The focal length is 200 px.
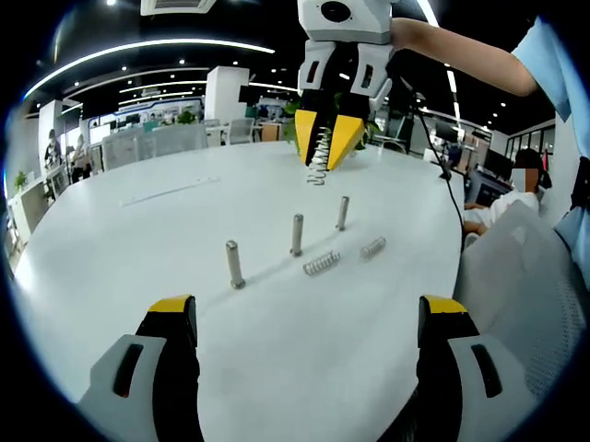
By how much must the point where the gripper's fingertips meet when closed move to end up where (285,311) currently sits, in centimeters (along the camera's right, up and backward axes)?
(-2.1, -3.9, -6.4)

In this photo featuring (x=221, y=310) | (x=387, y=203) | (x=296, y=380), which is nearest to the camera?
(x=296, y=380)

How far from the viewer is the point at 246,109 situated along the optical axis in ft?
11.41

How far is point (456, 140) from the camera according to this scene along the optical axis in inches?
142.56

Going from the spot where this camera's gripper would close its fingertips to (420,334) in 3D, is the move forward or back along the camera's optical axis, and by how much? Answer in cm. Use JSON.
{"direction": "back", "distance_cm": 4.4}

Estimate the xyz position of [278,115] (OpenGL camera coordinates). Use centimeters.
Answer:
(-77.7, 321.5, -569.0)

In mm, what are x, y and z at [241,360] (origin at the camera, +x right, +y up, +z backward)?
(-52, -123, -125)

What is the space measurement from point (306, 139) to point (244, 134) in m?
3.26

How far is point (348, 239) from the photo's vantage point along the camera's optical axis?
0.995ft

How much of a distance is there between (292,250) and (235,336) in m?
0.14

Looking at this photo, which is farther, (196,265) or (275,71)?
(275,71)

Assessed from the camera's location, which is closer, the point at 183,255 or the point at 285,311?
the point at 285,311

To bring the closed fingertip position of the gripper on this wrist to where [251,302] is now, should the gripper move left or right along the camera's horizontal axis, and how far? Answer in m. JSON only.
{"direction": "left", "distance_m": 0.057}

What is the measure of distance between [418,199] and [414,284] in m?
0.39

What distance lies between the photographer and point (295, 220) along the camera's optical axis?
0.23 m

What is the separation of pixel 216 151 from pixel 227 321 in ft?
2.97

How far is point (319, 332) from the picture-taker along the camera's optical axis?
160 mm

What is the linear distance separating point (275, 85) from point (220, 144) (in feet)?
12.85

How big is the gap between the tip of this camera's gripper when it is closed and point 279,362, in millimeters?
71

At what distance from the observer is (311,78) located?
0.14 m

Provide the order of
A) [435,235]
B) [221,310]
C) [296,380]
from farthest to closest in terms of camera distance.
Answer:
[435,235], [221,310], [296,380]

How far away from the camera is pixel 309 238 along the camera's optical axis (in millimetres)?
300

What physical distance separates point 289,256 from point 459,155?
5.34 m

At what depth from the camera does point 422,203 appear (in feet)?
1.59

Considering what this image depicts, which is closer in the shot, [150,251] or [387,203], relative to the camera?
[150,251]

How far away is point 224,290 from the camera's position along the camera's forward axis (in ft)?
0.63

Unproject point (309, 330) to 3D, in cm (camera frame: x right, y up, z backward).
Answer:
(0.6, -10.9, -16.2)
